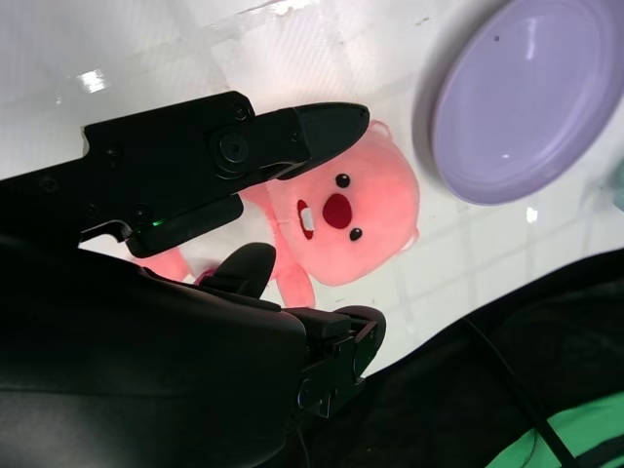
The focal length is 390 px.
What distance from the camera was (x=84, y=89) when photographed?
0.249 metres

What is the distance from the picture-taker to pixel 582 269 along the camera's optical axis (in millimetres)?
835

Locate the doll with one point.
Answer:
(341, 215)

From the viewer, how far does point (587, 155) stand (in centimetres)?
42.2

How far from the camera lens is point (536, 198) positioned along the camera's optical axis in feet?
1.442

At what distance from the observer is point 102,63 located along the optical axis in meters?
0.245

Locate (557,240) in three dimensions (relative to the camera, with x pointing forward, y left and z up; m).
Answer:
(0.500, -0.318, -0.005)

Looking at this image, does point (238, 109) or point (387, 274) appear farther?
point (387, 274)

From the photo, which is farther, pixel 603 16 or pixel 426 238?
pixel 426 238

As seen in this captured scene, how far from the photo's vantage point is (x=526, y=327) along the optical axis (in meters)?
0.802

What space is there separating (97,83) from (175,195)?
0.228 meters

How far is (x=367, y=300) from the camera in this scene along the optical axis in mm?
459

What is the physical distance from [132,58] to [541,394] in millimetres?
827

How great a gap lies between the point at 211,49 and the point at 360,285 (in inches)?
11.18

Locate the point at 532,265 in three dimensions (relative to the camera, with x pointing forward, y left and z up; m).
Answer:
(0.517, -0.296, -0.039)

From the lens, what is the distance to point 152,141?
0.239ft

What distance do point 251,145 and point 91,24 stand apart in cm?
22.1

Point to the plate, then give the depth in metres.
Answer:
(526, 108), 0.355 metres

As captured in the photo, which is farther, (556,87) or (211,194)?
(556,87)
